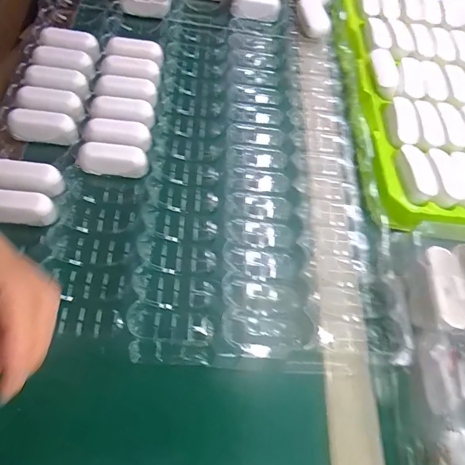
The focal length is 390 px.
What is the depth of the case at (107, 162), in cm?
38.0
